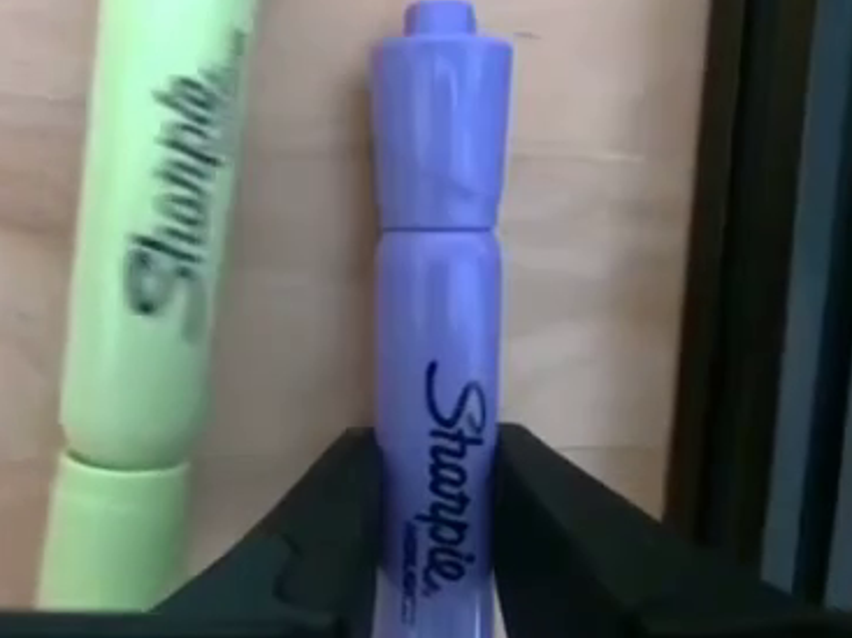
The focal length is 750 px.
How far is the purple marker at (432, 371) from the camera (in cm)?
8.8
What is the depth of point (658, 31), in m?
0.11
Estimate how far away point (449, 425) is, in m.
0.09
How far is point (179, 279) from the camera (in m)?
0.09
